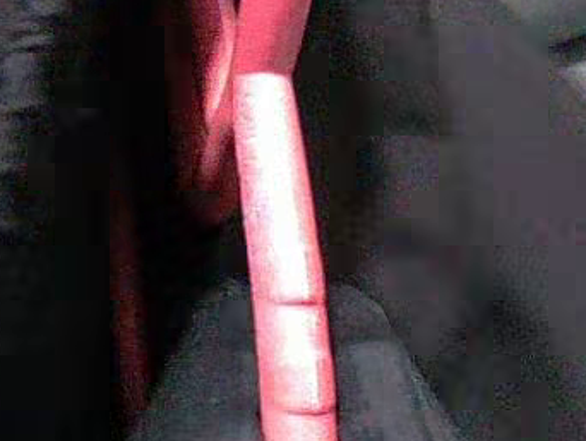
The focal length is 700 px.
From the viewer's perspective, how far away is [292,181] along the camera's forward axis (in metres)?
0.070

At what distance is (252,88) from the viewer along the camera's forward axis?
75mm

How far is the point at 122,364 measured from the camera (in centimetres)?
8.3

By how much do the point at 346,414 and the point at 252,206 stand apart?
2.2cm

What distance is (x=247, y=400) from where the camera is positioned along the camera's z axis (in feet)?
0.212

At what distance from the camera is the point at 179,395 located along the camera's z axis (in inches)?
2.60

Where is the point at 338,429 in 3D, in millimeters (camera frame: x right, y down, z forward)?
(4, 19, 63)

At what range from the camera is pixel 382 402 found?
0.211ft

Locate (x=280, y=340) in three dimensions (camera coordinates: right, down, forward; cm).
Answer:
(-0.1, 1.1, 6.3)

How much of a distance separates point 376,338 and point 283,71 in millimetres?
30

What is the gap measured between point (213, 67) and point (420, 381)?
0.152 feet

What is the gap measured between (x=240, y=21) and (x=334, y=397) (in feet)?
0.132

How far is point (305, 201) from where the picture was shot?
7.0 cm

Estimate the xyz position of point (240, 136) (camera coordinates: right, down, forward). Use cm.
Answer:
(-0.6, -0.9, 7.3)

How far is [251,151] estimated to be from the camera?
0.236ft

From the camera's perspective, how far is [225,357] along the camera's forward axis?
7.0cm
